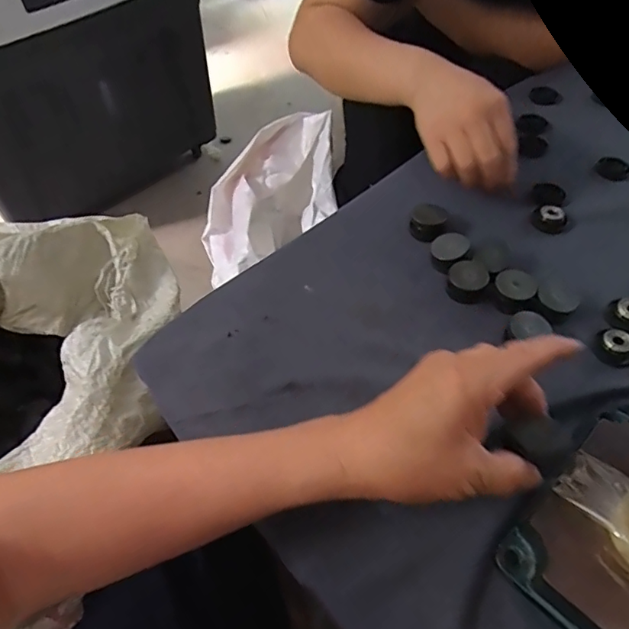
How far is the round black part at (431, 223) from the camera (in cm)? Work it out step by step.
Endpoints: (408, 222), (447, 222)
Actual size ≈ 3.6 cm
Apparent size = 447 − 408 = 39 px
Focal length ≈ 520 px
Distance from the camera = focal length × actual size ÷ apparent size = 520 × 3.6 ÷ 39 = 48.0 cm
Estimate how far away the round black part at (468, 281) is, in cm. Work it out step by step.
Endpoints: (468, 259), (468, 303)
Actual size ≈ 3.7 cm
Apparent size = 303 − 259 = 44 px
Distance from the camera = focal length × actual size ÷ apparent size = 520 × 3.7 ÷ 44 = 43.7 cm
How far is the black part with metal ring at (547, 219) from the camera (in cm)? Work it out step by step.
Endpoints: (531, 219), (567, 219)
Actual size ≈ 3.5 cm
Apparent size = 567 − 531 = 36 px
Distance from the camera = focal length × actual size ÷ apparent size = 520 × 3.5 ÷ 36 = 50.6 cm
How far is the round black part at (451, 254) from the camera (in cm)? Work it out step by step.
Endpoints: (433, 265), (467, 237)
Actual size ≈ 3.8 cm
Apparent size = √((467 − 433)² + (265 − 237)²) = 44 px
Distance from the camera = focal length × actual size ÷ apparent size = 520 × 3.8 ÷ 44 = 44.9 cm
